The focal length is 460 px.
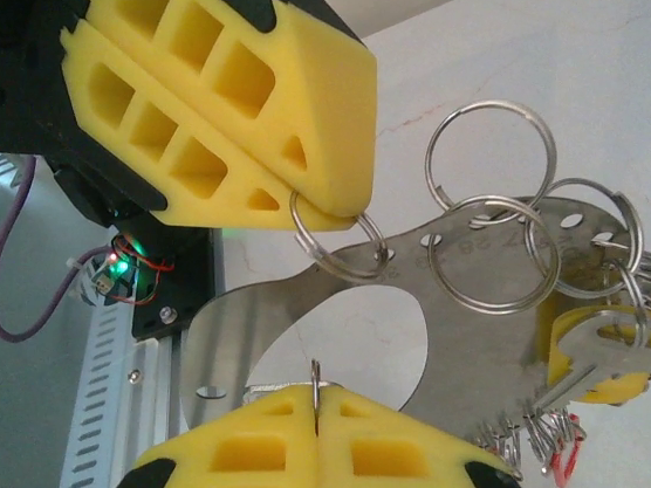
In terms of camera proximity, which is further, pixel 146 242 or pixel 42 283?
pixel 42 283

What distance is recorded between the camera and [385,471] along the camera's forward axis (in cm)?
7.3

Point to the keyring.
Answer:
(321, 258)

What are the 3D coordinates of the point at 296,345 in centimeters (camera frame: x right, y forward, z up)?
(-2.0, 31.5, -7.0)

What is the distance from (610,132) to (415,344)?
22.4cm

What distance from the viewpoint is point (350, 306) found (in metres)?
0.322

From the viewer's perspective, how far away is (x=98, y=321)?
1.291ft

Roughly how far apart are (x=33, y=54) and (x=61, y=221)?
0.484 m

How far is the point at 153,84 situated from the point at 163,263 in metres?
0.324

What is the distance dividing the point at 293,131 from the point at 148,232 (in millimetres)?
311

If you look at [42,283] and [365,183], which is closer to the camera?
[365,183]

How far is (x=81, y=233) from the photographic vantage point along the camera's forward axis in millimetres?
493

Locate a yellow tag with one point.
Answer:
[624, 387]

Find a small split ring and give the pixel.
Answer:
(338, 242)

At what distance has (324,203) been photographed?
0.281 ft

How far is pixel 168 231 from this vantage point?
0.370 meters

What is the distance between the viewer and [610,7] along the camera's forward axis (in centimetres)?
44.9

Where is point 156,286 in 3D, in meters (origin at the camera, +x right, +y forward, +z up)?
(-0.142, 0.381, -0.035)

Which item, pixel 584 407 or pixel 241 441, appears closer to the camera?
pixel 241 441

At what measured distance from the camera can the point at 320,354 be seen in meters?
0.305
